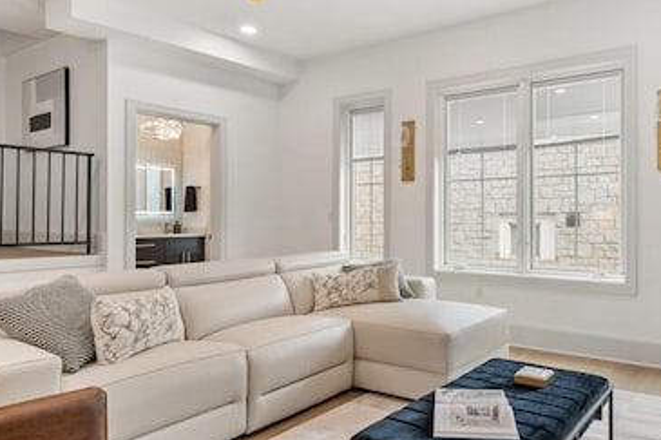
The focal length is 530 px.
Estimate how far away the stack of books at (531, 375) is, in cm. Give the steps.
Edges: (514, 373), (551, 379)
Physical size ≈ 16.3 cm
Size in pixels = √((551 - 514)² + (379 - 373)²) = 37 px
Depth = focal length · physical size / size in pixels = 530 · 16.3 / 37 = 233.5 cm
